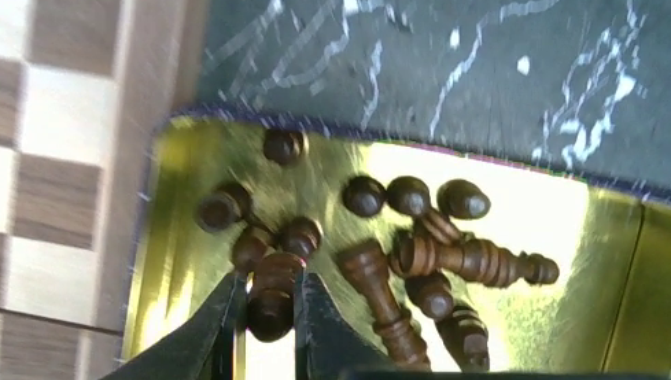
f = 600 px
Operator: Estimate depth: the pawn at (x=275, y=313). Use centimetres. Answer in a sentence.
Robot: From where the picture was taken, the pawn at (x=275, y=313) is about 13.0 cm away.
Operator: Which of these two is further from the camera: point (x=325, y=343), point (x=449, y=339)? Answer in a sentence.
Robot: Measured from the camera, the farther of point (x=325, y=343) and point (x=449, y=339) is point (x=449, y=339).
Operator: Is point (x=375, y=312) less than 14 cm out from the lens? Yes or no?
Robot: No.
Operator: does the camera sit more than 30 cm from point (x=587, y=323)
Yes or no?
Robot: No.
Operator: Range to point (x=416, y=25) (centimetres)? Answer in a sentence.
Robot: From the lens, point (x=416, y=25) is about 21.9 cm away.
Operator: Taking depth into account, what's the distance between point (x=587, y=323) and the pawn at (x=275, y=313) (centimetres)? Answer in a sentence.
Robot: Measured point to point, point (x=587, y=323) and the pawn at (x=275, y=313) are 14.7 cm apart.
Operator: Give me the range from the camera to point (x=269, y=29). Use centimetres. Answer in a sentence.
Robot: The camera's distance to point (x=269, y=29) comes out to 21.9 cm.
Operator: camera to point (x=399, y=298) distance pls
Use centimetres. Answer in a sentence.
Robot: By my estimate, point (x=399, y=298) is 22.2 cm from the camera.
